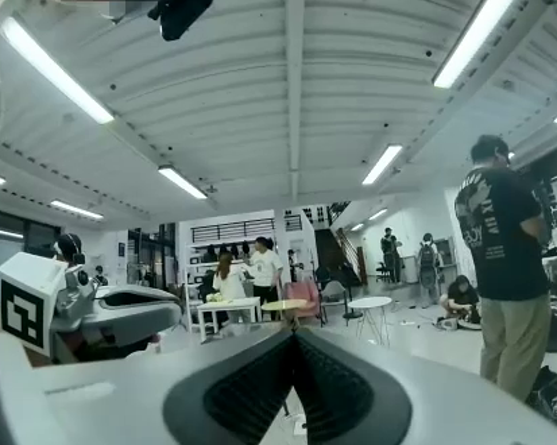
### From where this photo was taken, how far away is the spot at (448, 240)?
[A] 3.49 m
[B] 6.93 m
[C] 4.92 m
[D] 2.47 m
[A] 3.49 m

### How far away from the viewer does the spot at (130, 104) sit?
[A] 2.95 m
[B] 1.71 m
[B] 1.71 m

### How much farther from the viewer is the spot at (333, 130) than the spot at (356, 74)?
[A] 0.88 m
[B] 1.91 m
[A] 0.88 m

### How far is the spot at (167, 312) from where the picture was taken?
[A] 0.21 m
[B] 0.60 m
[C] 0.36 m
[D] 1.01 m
[A] 0.21 m

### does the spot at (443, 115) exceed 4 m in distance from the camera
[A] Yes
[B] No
[B] No

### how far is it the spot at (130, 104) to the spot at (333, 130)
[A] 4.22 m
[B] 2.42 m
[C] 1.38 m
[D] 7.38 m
[B] 2.42 m

